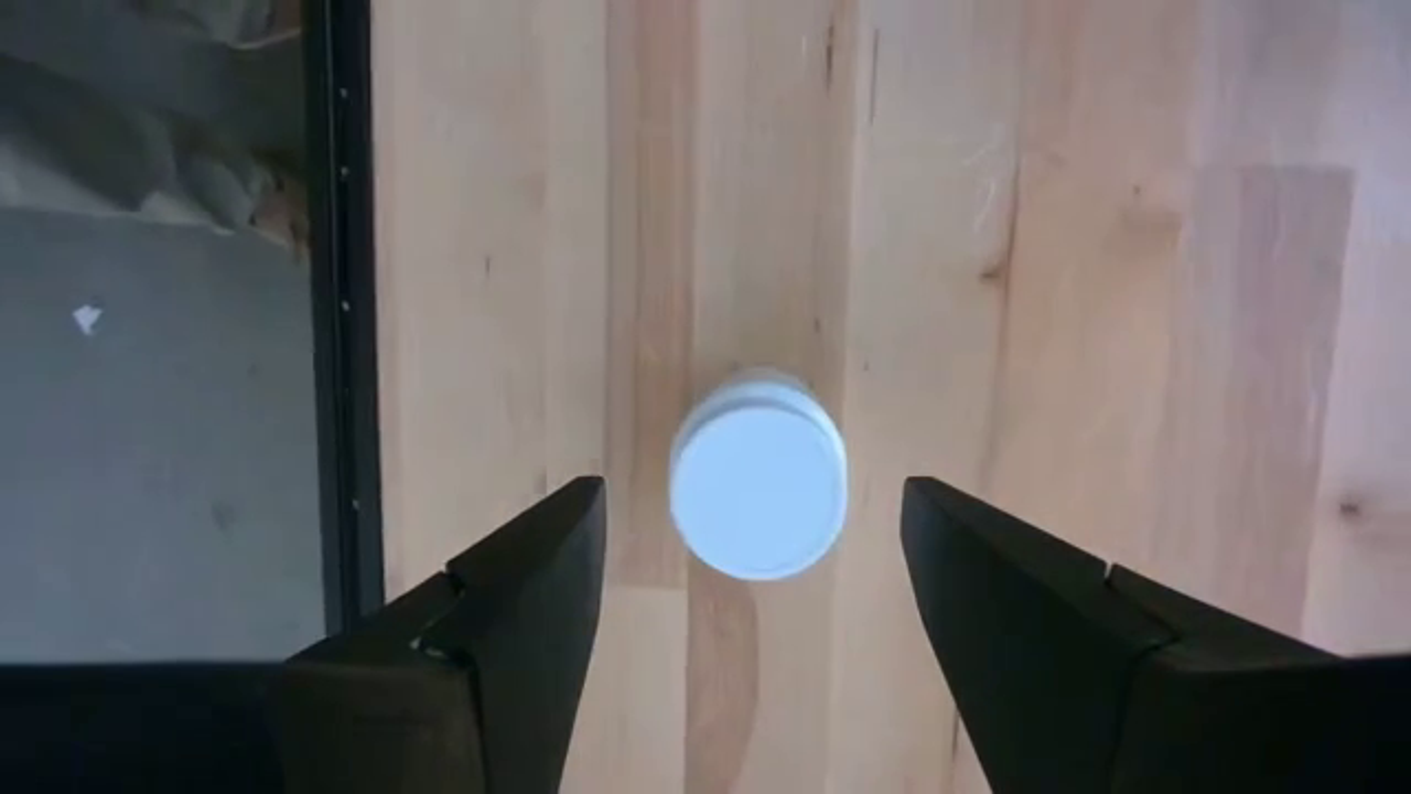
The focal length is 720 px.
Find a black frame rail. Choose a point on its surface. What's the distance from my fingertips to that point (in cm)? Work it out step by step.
Where the fingertips would meet: pixel (772, 513), depth: about 10.9 cm
Black frame rail: pixel (342, 287), depth: about 21.7 cm
Ahead = object depth - fingertip depth = 21.7 - 10.9 = 10.8 cm
Right of the fingertips: about -12.0 cm
Down from the fingertips: about -5.0 cm
Straight-line distance = sqrt(ahead^2 + right^2 + down^2) = sqrt(10.8^2 + (-12.0)^2 + (-5.0)^2) = 16.9 cm
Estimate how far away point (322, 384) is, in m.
0.220
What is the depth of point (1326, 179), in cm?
19.2
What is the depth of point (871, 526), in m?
0.212
